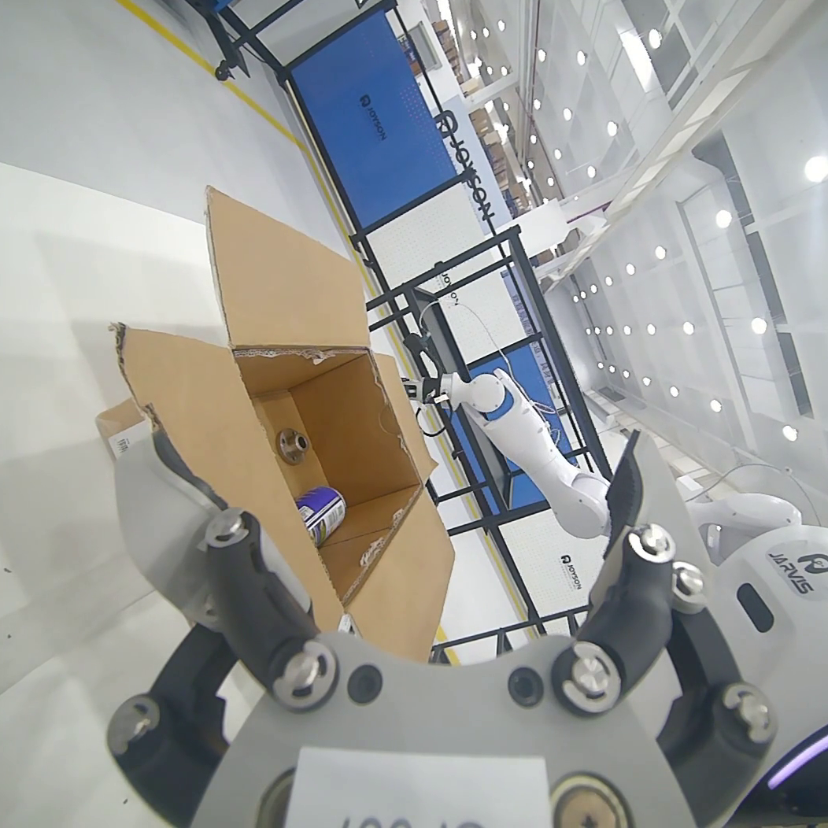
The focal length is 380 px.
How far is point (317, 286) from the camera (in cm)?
42.9
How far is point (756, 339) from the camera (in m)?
4.430
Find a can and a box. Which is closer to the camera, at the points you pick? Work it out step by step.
Can: pixel (323, 508), depth ≈ 47.9 cm
Box: pixel (267, 278), depth ≈ 33.8 cm
Depths: 33.8 < 47.9
Closer to the camera: box
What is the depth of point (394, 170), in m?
3.033
